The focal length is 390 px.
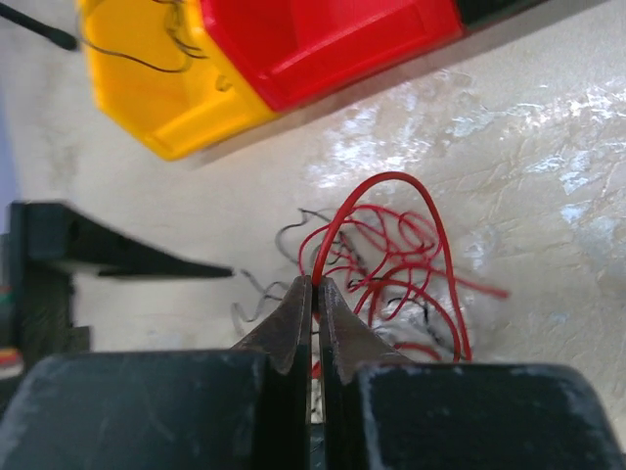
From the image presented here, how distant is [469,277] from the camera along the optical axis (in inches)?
8.70

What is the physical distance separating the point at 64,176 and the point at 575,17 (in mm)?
535

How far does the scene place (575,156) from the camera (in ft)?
0.612

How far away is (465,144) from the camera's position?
0.703 feet

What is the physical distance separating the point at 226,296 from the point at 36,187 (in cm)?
38.5

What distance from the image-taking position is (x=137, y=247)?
0.184 meters

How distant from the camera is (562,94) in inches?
7.34

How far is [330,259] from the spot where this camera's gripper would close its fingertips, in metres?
0.122

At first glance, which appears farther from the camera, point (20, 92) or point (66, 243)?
point (20, 92)

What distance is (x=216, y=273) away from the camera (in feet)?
0.755

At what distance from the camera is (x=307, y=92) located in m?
0.231

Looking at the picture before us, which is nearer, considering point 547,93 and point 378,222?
point 547,93

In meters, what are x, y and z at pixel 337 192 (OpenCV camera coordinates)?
(0.012, -0.033, 0.263)

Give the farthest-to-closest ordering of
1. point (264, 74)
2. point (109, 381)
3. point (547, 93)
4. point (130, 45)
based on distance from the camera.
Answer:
point (130, 45), point (264, 74), point (547, 93), point (109, 381)

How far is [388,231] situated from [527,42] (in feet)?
0.408

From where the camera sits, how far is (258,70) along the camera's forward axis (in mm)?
226

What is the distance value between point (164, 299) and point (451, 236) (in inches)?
11.52

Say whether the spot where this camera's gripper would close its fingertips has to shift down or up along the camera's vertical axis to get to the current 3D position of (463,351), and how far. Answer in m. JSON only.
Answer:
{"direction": "down", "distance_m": 0.047}

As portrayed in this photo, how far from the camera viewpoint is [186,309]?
37.1 centimetres

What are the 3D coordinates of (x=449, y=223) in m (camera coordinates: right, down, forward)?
(0.075, -0.010, 0.224)

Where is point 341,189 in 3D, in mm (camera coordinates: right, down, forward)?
(14, -35, 261)

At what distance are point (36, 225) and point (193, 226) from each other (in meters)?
0.214

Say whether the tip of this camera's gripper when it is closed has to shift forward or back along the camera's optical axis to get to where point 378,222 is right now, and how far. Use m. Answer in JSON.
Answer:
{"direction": "forward", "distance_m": 0.099}

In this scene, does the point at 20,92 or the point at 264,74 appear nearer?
the point at 264,74

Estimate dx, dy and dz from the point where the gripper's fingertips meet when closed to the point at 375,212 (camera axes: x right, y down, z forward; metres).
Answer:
(0.037, -0.036, 0.100)

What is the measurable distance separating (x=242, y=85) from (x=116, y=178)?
0.249 m

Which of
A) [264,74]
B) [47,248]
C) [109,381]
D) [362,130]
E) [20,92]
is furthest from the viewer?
[20,92]
